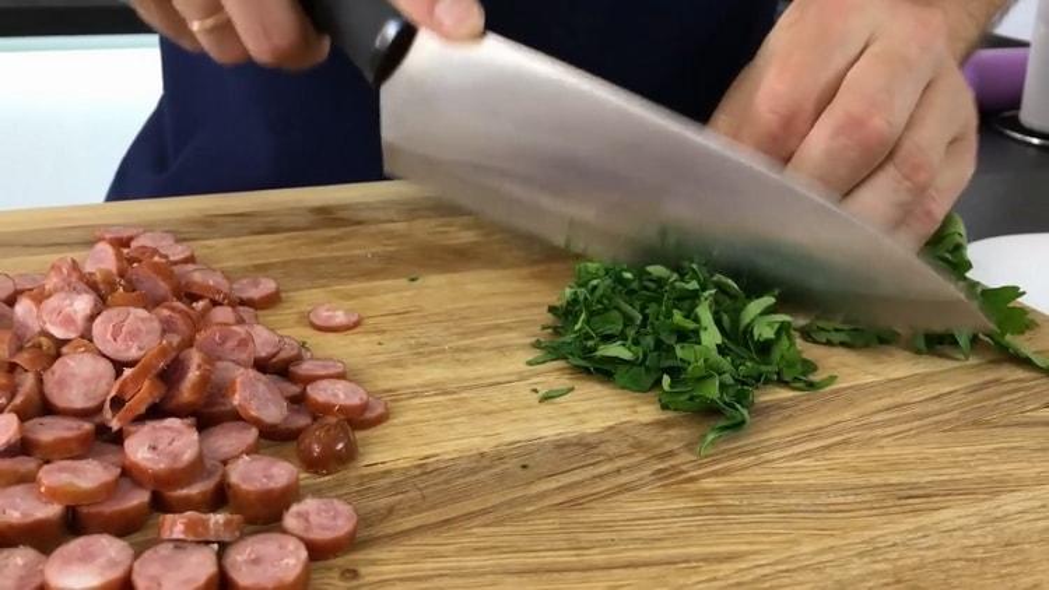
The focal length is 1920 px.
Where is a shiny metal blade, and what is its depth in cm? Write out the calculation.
Location: (638, 183)
Edges: (386, 87), (986, 322)
Span in the image = √((986 − 386)² + (322 − 87)²) = 644 px
Physical span ≈ 21.3 cm
Depth = focal length × physical span ÷ span in the image = 1920 × 21.3 ÷ 644 = 63.5 cm
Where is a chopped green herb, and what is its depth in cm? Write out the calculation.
Location: (677, 339)
Edges: (551, 308), (831, 378)
Span in the image = √((831 − 551)² + (378 − 308)²) = 289 px
Physical span ≈ 9.5 cm
Depth = focal length × physical span ÷ span in the image = 1920 × 9.5 ÷ 289 = 63.1 cm
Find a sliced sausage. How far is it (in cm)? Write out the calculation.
Location: (200, 527)
Edges: (160, 527), (242, 527)
Span in the image = 242 − 160 = 82 px
Physical span ≈ 2.3 cm
Depth = focal length × physical span ÷ span in the image = 1920 × 2.3 ÷ 82 = 53.9 cm
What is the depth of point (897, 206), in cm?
66.8
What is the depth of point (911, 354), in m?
0.657
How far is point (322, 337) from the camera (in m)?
0.648
